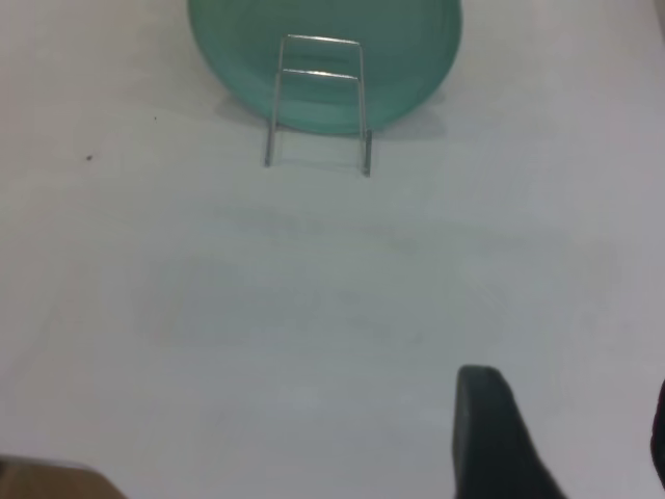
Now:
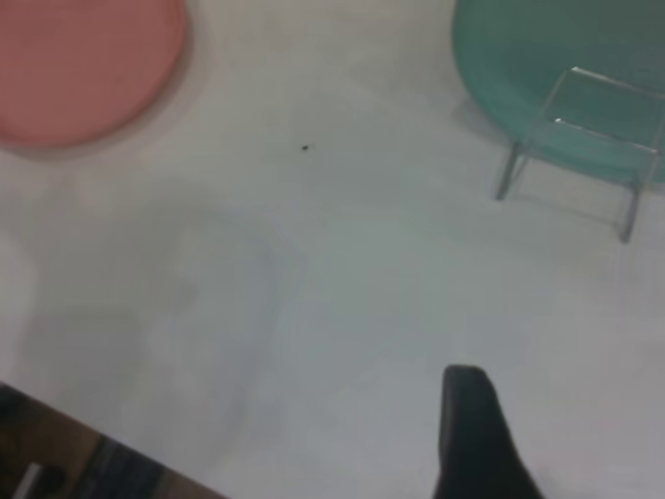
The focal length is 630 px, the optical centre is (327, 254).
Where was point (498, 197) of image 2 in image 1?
[265, 164]
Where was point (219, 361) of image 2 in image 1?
[38, 348]
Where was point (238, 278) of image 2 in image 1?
[43, 274]
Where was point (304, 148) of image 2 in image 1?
[88, 158]
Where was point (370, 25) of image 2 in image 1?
[129, 56]
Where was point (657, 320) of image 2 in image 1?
[403, 224]
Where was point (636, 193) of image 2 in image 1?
[368, 142]
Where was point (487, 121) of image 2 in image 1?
[244, 111]
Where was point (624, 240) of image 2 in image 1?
[366, 175]
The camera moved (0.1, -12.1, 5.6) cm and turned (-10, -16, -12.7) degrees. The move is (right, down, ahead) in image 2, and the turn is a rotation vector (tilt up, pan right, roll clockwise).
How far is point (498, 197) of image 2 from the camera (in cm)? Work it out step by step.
Same point in image 1: (265, 164)
Lens distortion: small
Corrected for the turn = (265, 164) rotated by (10, 16, 12.7) degrees = (478, 53)
Disparity in y = 53 - 197 = -144 px
Pixels from centre = 53 - 254 = -201 px
Depth = (focal length * move down - pixels from centre * move ahead) / disparity = (630 * (-12.1) - (-201) * 5.6) / (-144) = (-7623 - (-1125.6)) / (-144) = -6497.4 / (-144) = 45.1 cm
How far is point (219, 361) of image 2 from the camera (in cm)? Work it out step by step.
Same point in image 1: (38, 348)
Lens distortion: small
Corrected for the turn = (38, 348) rotated by (10, 16, 12.7) degrees = (230, 193)
Disparity in y = 193 - 361 = -168 px
Pixels from centre = 193 - 254 = -61 px
Depth = (focal length * move down - pixels from centre * move ahead) / disparity = (630 * (-12.1) - (-61) * 5.6) / (-168) = (-7623 - (-341.6)) / (-168) = -7281.4 / (-168) = 43.3 cm
